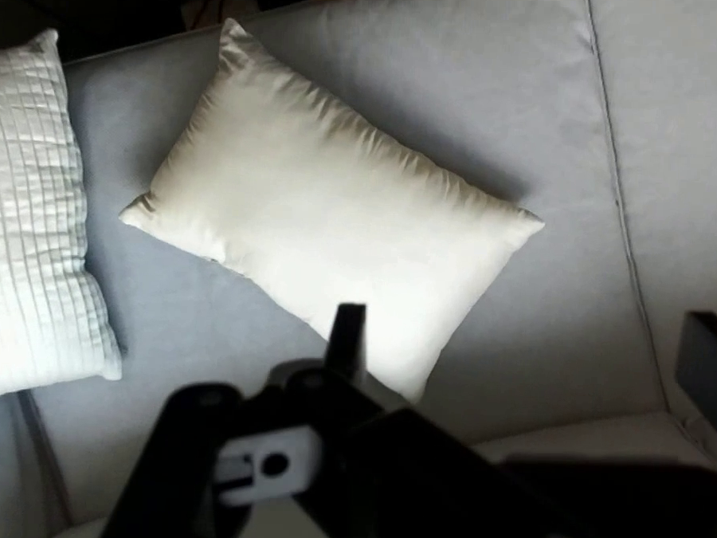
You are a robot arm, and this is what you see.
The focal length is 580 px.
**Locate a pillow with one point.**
<334, 186>

